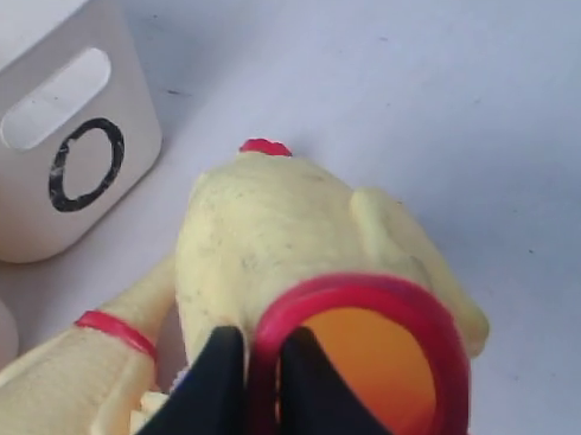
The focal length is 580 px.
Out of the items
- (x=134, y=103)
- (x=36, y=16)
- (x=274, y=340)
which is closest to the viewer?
(x=274, y=340)

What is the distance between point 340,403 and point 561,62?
0.456 metres

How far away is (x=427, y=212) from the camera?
39.0 cm

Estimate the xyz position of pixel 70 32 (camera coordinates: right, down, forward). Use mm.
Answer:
(-122, -102, 318)

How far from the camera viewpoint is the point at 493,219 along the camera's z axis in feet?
1.249

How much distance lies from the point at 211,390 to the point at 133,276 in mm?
307

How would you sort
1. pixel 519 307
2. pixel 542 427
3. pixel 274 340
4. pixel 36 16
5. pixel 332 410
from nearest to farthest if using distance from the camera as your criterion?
pixel 332 410 → pixel 274 340 → pixel 542 427 → pixel 519 307 → pixel 36 16

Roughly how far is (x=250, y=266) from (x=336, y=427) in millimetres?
60

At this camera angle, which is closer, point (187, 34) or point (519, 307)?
point (519, 307)

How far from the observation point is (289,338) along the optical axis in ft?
0.354

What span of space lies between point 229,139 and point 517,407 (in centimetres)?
27.1

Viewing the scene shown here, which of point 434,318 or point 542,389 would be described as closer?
point 434,318

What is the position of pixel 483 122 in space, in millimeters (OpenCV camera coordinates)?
(140, -69, 436)

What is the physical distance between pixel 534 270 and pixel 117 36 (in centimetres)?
28.6

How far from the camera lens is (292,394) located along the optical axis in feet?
0.295

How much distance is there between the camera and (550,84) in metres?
0.454

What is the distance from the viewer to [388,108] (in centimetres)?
45.8

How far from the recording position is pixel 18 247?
1.232 ft

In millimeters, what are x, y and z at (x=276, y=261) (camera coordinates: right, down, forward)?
(-3, 10, 129)

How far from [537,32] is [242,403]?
0.494 metres

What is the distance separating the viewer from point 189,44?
1.795ft

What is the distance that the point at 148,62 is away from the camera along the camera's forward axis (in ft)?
1.761

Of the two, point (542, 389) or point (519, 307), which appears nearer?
point (542, 389)
